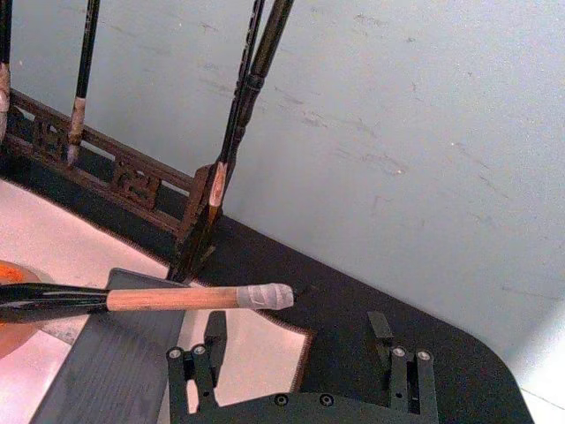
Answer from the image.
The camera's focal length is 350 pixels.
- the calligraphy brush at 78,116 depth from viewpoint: 29.9 centimetres
